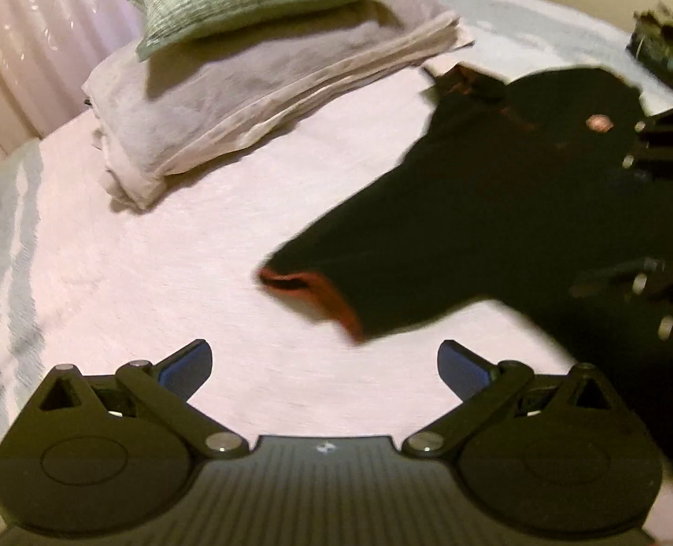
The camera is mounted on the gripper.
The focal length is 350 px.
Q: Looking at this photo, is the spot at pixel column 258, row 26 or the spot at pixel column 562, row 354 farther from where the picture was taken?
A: The spot at pixel column 258, row 26
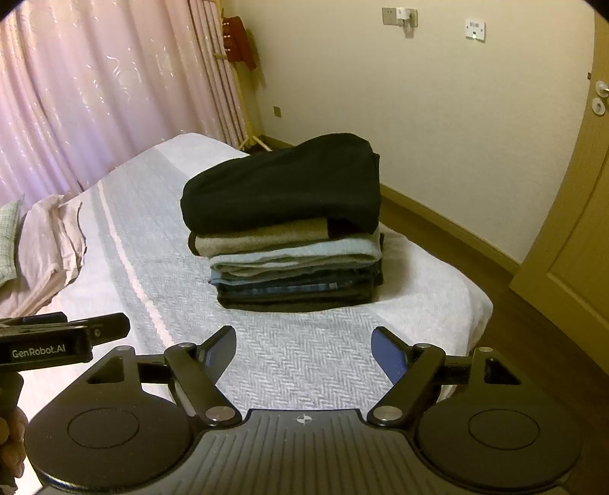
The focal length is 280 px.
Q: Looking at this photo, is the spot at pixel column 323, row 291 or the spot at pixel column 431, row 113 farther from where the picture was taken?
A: The spot at pixel column 431, row 113
